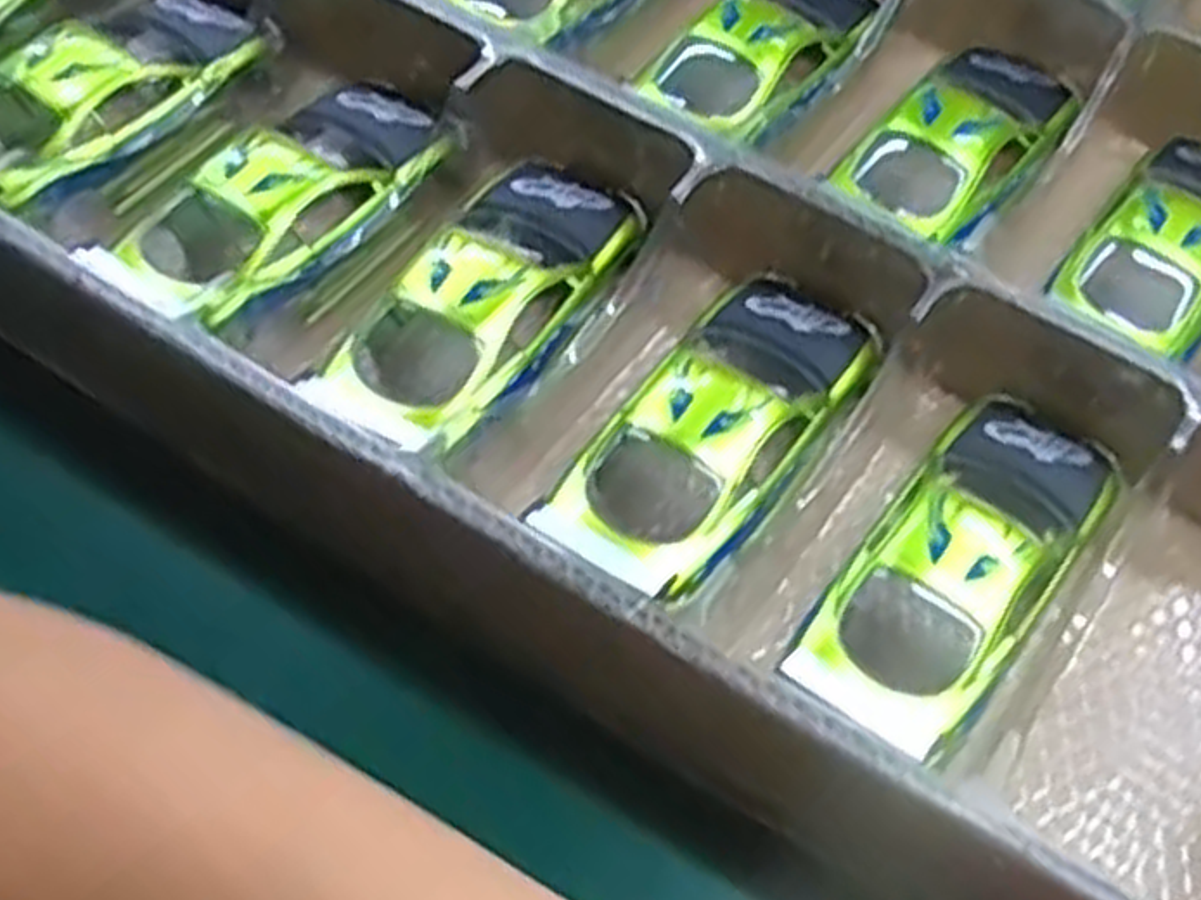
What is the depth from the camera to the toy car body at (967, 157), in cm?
42.9
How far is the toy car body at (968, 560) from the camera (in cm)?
34.5
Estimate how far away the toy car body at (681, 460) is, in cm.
36.1
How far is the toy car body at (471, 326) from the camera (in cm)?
37.0
